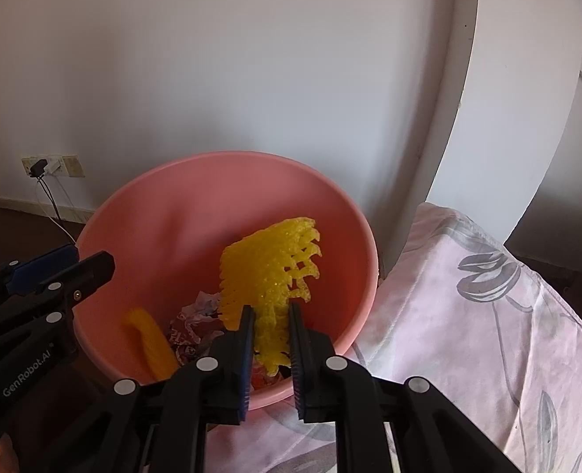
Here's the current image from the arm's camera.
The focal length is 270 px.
which nearer the spot at column 97, row 101 or the spot at column 418, row 343 = The spot at column 418, row 343
estimated 3D distance, the spot at column 418, row 343 to the spot at column 186, row 236 = 25.0 centimeters
the spot at column 447, row 93 depth value = 38.7 centimeters
the spot at column 252, row 101 vs the spot at column 384, row 68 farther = The spot at column 252, row 101
the spot at column 186, row 236 observed depth = 28.5 centimeters
the spot at column 480, row 378 z-depth = 14.3 centimeters
